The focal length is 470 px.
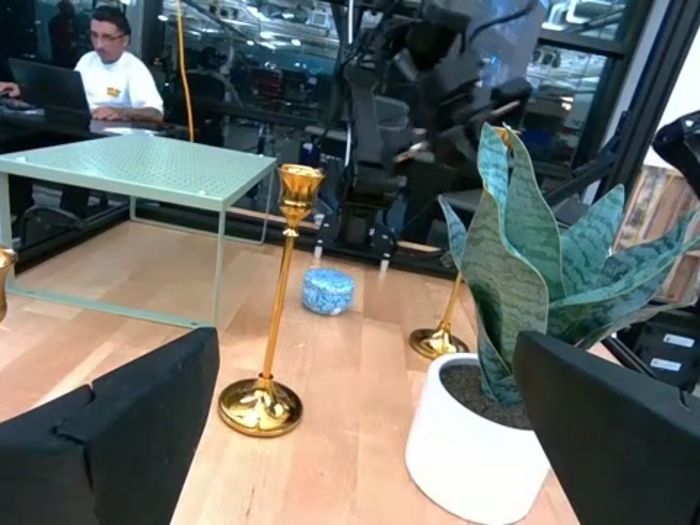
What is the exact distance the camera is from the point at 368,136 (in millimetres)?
718

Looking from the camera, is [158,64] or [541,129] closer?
[158,64]

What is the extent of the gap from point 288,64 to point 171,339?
338.4 cm

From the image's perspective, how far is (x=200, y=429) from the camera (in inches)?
3.71

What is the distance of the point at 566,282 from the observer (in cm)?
29.4

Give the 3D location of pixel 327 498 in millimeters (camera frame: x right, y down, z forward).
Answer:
(-15, 153, 303)

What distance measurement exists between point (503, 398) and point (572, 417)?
9.79 inches

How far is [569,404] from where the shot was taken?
0.088 meters

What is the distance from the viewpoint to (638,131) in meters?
0.677

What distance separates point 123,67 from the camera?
2.399 m

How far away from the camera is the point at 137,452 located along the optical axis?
69 millimetres

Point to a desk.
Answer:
[69, 137]

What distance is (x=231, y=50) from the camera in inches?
133.61

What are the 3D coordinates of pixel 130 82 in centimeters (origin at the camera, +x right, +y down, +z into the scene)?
(-115.1, -94.3, 239.6)

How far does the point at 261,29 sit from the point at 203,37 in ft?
1.410

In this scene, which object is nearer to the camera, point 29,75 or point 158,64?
point 29,75

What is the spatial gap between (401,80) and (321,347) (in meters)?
0.353

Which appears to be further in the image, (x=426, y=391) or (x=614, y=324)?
(x=426, y=391)
